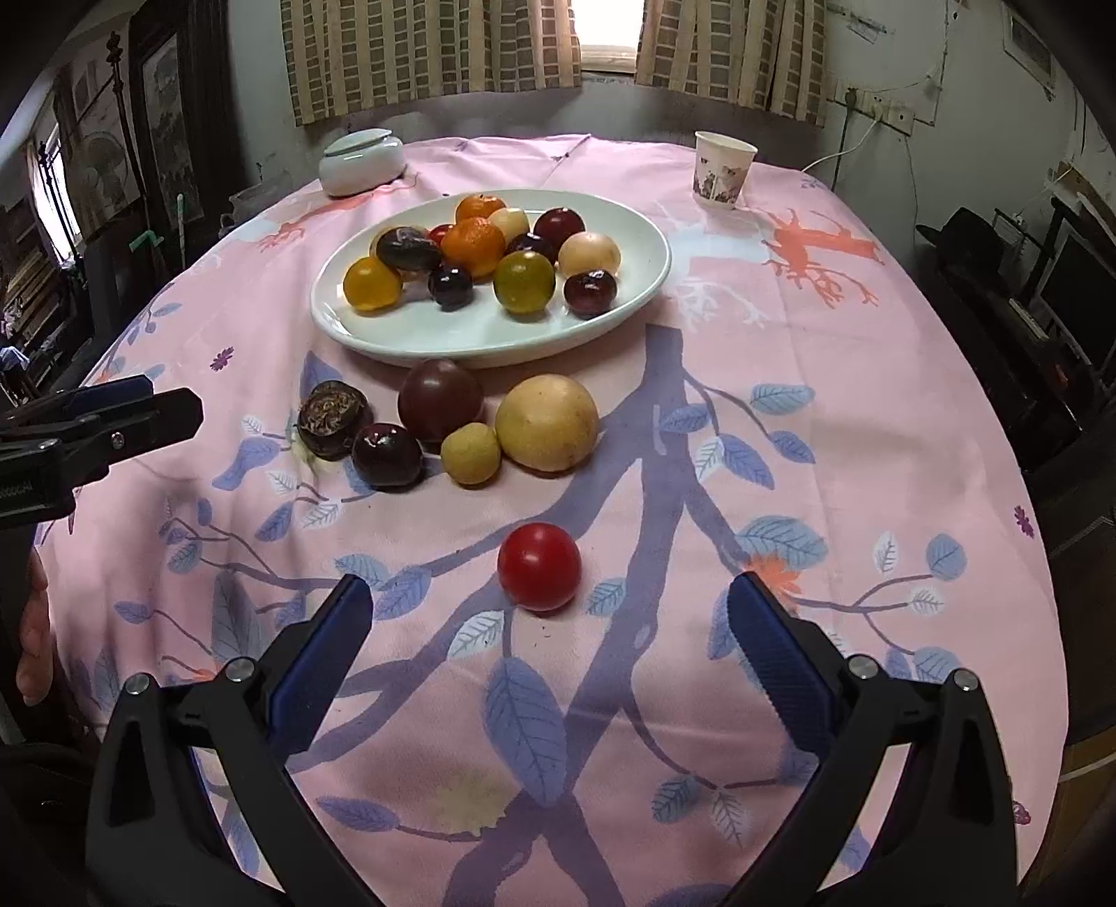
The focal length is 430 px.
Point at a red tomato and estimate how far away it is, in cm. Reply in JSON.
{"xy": [539, 566], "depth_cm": 14.0}
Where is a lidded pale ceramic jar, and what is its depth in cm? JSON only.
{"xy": [363, 164], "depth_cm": 46.1}
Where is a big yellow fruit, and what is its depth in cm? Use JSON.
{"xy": [547, 423], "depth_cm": 17.7}
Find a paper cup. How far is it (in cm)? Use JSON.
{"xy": [722, 172], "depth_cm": 36.3}
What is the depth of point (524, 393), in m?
0.185
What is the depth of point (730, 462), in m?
0.192
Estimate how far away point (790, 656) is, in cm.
7.3
